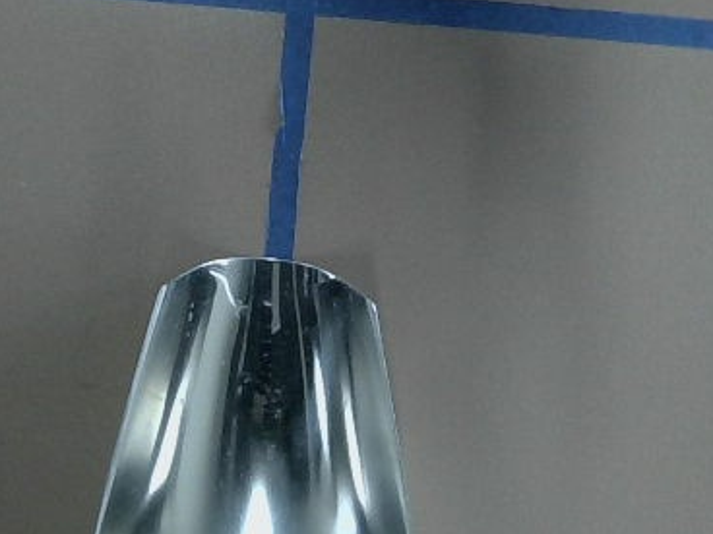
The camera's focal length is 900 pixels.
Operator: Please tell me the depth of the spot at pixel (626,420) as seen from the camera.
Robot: ~31.5cm.
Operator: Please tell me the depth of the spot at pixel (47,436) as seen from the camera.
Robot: ~29.5cm.
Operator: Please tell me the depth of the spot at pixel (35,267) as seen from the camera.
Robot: ~29.6cm.
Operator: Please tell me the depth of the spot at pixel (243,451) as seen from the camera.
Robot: ~27.7cm.
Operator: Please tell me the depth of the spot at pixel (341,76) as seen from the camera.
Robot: ~30.8cm.
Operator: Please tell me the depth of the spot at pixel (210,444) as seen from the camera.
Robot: ~27.7cm.
